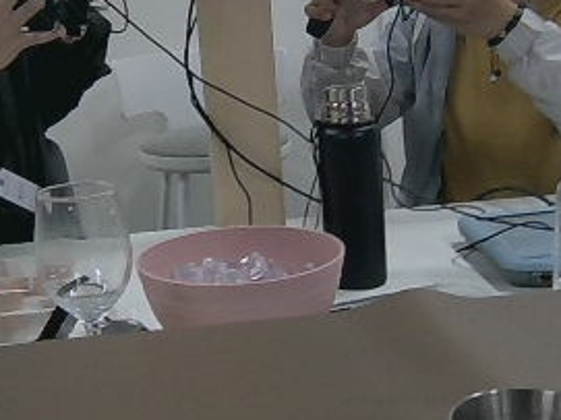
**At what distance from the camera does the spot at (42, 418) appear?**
about 56.5 centimetres

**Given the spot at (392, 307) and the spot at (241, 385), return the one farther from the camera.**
the spot at (392, 307)

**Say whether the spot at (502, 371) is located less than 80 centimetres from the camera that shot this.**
yes

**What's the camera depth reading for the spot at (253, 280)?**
about 93.3 centimetres

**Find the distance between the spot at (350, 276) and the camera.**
about 107.4 centimetres

